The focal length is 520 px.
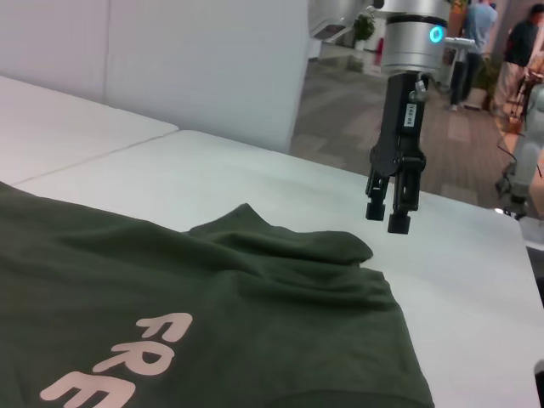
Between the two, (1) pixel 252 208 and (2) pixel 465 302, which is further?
(1) pixel 252 208

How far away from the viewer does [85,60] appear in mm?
1038

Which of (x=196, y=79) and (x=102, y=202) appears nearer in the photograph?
(x=102, y=202)

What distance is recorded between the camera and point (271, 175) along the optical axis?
2.646ft

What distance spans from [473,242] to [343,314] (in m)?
0.31

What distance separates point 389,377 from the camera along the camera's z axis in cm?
38.9

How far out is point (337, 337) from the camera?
0.42m

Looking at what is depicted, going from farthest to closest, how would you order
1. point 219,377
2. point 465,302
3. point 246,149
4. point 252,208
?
1. point 246,149
2. point 252,208
3. point 465,302
4. point 219,377

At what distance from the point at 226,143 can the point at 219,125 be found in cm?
7.5

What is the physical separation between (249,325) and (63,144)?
494mm

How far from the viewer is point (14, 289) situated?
0.42 meters

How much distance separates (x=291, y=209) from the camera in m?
0.69

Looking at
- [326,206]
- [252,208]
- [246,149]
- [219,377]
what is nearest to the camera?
[219,377]

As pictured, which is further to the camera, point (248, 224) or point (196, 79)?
point (196, 79)

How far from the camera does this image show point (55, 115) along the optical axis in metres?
0.91

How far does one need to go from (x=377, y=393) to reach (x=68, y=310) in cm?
24.1

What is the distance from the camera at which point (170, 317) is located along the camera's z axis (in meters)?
0.41

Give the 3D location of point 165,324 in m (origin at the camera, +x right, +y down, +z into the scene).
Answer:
(-0.077, 0.089, 0.397)

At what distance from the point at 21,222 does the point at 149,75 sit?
1.824 ft

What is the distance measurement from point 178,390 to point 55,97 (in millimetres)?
837

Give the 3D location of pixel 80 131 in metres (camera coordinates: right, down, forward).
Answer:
(-0.303, -0.124, 0.849)

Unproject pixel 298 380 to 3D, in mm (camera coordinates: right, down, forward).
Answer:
(23, 124, 373)

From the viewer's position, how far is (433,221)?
73.8 centimetres
